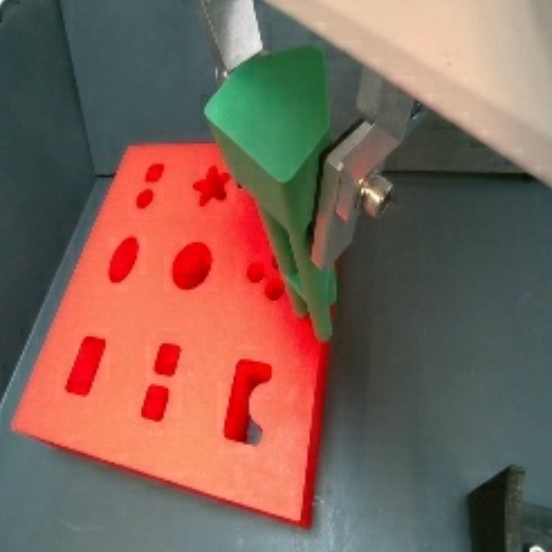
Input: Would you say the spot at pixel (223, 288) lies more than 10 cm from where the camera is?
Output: Yes.
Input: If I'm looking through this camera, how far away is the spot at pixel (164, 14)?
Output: 36.9 cm.
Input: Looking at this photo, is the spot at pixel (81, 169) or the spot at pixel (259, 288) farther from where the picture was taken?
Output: The spot at pixel (81, 169).
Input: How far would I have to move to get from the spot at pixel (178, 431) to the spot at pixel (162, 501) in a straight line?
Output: 6.5 cm.
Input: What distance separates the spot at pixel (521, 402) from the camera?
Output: 24.8 cm.
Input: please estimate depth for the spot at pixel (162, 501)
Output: 26.7 cm.
